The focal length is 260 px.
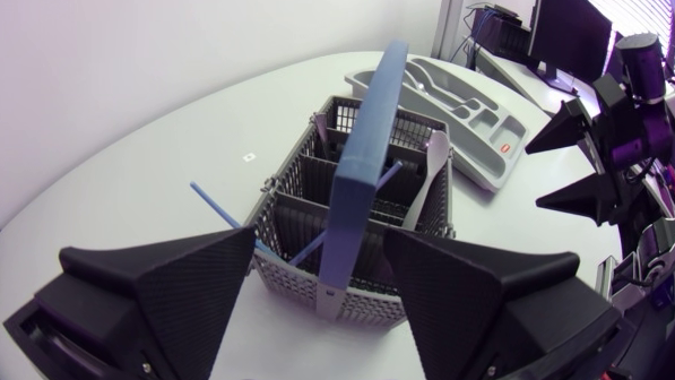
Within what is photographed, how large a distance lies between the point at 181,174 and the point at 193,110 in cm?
19.9

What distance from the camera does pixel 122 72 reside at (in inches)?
13.38

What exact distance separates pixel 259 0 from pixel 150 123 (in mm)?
383

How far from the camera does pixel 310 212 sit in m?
0.22

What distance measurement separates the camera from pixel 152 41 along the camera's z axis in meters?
0.35

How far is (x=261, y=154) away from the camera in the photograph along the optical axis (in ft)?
1.30

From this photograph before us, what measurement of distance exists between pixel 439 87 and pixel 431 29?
770 mm

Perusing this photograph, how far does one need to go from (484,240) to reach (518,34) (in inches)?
47.29

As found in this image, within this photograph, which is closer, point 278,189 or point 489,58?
point 278,189

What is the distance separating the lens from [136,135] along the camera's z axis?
1.353ft

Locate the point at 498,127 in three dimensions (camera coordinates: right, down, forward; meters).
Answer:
(0.327, -0.119, 0.435)

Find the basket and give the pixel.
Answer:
(353, 223)

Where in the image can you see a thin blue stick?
(223, 212)

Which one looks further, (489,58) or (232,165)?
(489,58)

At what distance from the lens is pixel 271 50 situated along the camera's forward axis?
585mm

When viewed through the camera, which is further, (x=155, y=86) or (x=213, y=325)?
(x=155, y=86)

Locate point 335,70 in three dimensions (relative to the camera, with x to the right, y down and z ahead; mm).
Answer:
(-3, -311, 620)

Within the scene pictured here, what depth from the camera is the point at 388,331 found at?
238 mm

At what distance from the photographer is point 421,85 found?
0.55 meters
